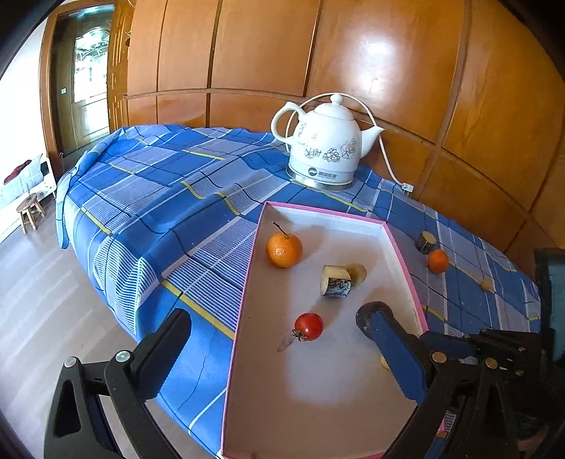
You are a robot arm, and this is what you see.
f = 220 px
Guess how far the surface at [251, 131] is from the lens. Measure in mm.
652 millimeters.

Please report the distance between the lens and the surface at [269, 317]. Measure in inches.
8.0 inches.

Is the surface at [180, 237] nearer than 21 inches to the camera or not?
Yes.

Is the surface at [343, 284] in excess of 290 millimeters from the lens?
No.

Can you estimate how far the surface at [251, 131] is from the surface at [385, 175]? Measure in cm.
44.7 centimeters.

